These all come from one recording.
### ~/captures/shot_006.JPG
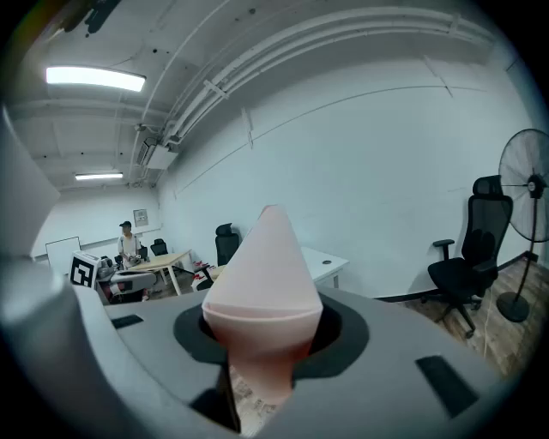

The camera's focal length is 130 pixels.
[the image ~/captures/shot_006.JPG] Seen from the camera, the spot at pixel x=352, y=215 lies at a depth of 1.13 m.
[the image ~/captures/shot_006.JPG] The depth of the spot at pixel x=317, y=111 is 1.11 m.
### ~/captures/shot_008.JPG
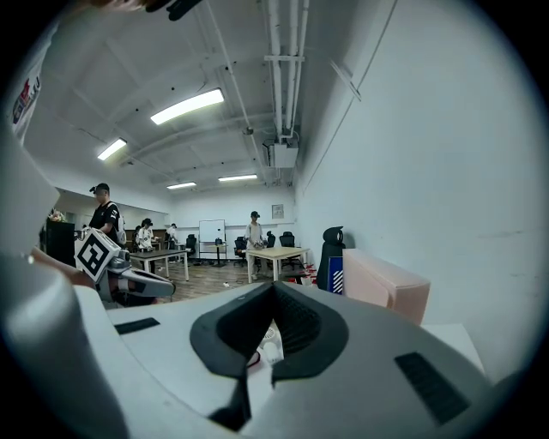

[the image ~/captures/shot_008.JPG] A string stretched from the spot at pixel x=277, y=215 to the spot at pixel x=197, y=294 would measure 3.94 m.
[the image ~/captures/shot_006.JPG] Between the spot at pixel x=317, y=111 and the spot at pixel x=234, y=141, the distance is 1.18 m.
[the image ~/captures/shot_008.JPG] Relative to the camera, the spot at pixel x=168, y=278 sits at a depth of 2.90 m.
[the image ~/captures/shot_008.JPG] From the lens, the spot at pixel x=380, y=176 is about 0.68 m away.
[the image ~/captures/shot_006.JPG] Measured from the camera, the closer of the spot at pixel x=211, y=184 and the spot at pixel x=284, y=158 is the spot at pixel x=284, y=158.
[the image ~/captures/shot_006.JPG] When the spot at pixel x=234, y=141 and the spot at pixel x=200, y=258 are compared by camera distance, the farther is the spot at pixel x=200, y=258.
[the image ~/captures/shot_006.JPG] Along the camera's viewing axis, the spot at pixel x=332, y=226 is 1.24 m out.
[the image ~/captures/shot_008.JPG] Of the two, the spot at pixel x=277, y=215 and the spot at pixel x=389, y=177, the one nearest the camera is the spot at pixel x=389, y=177.
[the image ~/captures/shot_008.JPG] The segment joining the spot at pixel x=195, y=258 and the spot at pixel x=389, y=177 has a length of 6.80 m.
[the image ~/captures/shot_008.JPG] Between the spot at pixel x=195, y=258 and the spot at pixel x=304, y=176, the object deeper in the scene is the spot at pixel x=195, y=258.
